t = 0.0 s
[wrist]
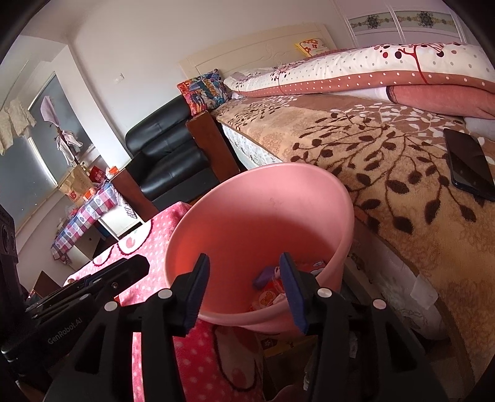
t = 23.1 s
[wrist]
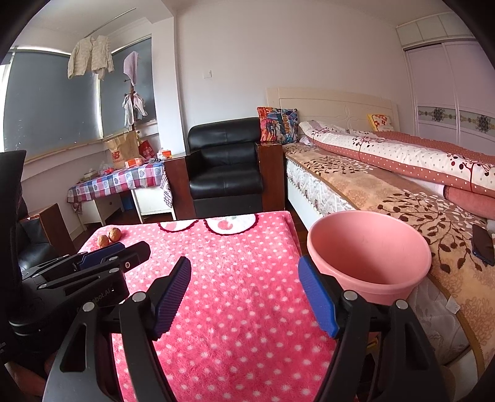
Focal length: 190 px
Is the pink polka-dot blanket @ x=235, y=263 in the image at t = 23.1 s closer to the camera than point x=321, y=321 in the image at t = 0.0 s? no
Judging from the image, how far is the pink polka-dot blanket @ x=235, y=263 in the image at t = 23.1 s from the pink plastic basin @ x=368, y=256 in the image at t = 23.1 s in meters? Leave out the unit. 0.299
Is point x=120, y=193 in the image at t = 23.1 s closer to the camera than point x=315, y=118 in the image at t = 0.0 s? no
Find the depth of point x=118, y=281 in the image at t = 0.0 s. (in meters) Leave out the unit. 0.108
